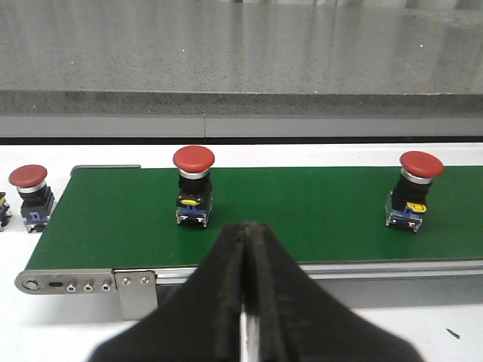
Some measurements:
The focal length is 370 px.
Input: What 3D move in camera directions (left/right, up/down, forward/back) takes the red-capped push button at (27, 176) to the position of the red button at (192, 158)?
a) left by 18.9 cm, up by 1.9 cm, back by 7.4 cm
b) right by 18.9 cm, up by 1.9 cm, back by 7.4 cm
Output: b)
Input: Does the red button at (192, 158) exceed the width that fits between gripper fingers opened to 2 cm?
a) Yes
b) No
Output: a)
